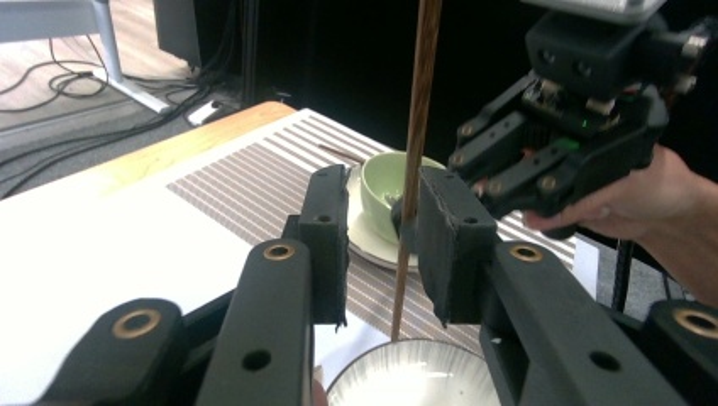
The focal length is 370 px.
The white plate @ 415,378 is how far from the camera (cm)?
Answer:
28.8
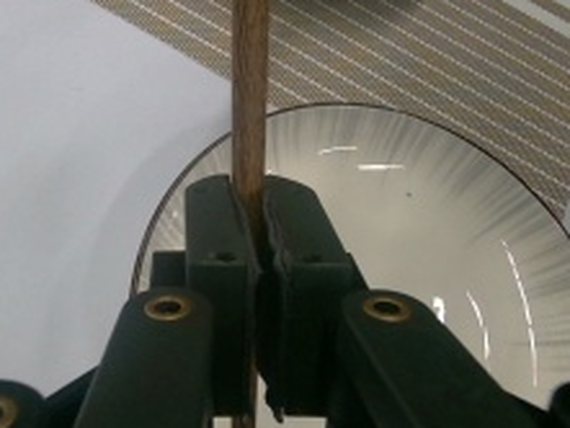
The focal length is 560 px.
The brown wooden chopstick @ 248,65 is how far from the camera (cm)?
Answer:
8.9
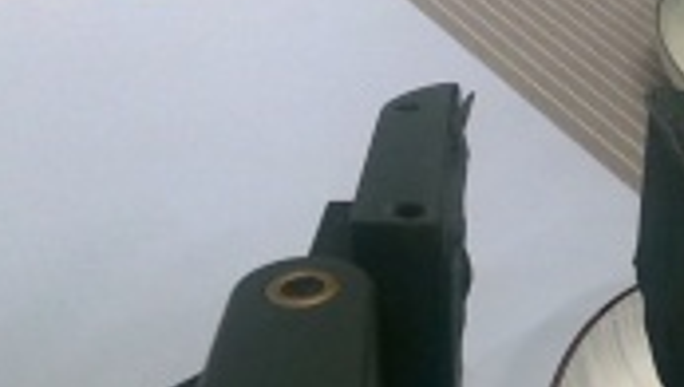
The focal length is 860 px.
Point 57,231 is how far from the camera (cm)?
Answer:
33.2
